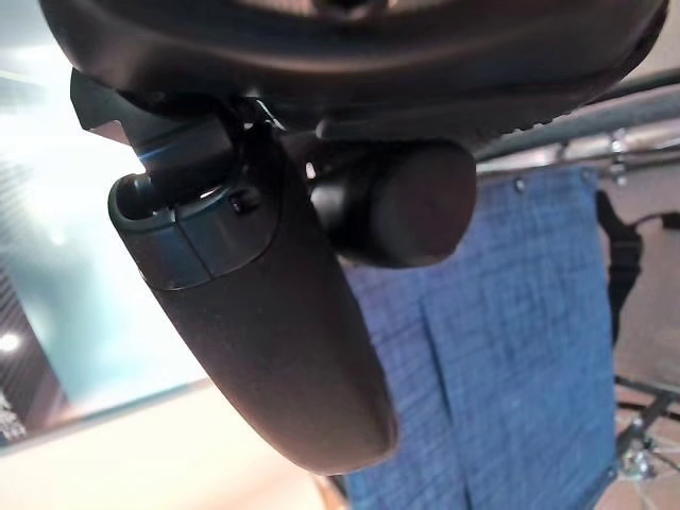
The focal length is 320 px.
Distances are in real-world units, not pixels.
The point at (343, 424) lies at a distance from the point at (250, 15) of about 7.0 cm.
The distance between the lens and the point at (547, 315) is 33.8 cm.
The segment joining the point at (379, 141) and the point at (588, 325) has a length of 42.5 cm.
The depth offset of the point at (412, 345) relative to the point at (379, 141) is 19.5 cm.
